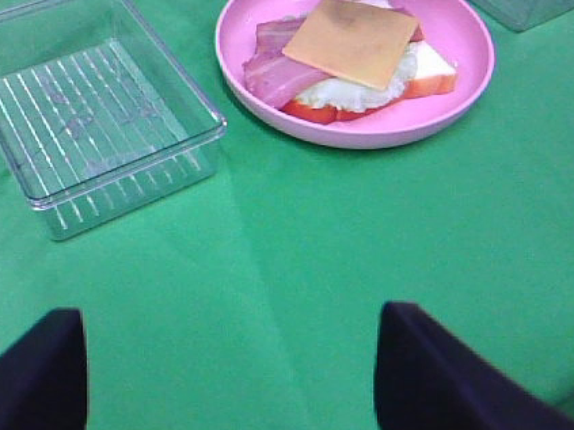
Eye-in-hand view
how far away is the spot at pixel (x=187, y=53) from the camera in this shot
Reply in plain English. -> The spot at pixel (x=187, y=53) sits 21.2 inches from the camera.
Find the distance between the spot at pixel (x=384, y=181) and the spot at pixel (x=509, y=76). Reply in plain English. -> The Euclidean distance from the spot at pixel (x=384, y=181) to the spot at pixel (x=509, y=76) measures 6.2 inches.
What's the distance from my viewpoint to the spot at pixel (x=209, y=360)? Reply in plain English. -> The camera is separated from the spot at pixel (x=209, y=360) by 15.0 inches.
Distance of the spot at pixel (x=384, y=181) from the lens? Reply in plain English. -> The estimated depth of the spot at pixel (x=384, y=181) from the camera is 18.5 inches.
